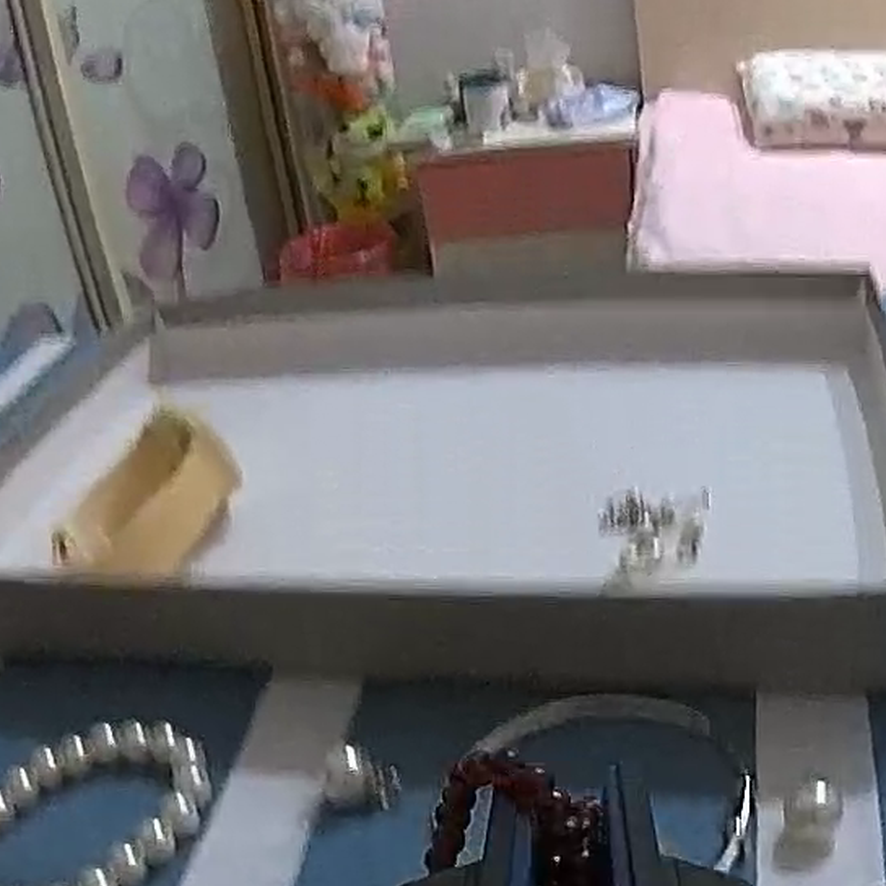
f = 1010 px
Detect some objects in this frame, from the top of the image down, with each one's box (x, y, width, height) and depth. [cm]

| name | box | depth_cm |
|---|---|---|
| silver jewelry | [598, 488, 112, 97] | 30.1 |
| silver jewelry | [320, 741, 80, 72] | 22.8 |
| silver jewelry | [782, 774, 60, 78] | 20.8 |

